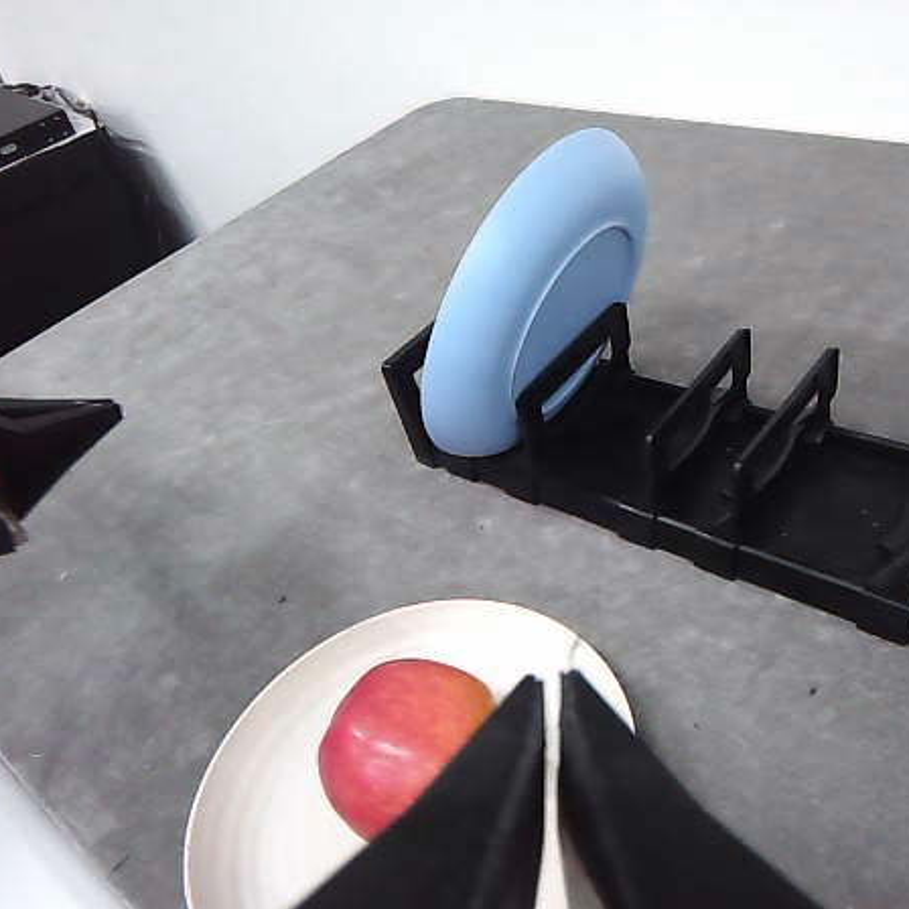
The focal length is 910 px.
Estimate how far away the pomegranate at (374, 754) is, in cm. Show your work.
Actual span ≈ 7.3 cm
Edge pixels: (331, 802), (452, 668)
Span in the image = √((452 - 331)² + (802 - 668)²) = 181 px
Depth = focal length × actual span / span in the image = 910 × 7.3 / 181 = 36.7 cm
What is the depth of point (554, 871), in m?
0.377
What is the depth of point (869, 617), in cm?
43.5
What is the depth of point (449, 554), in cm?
53.5
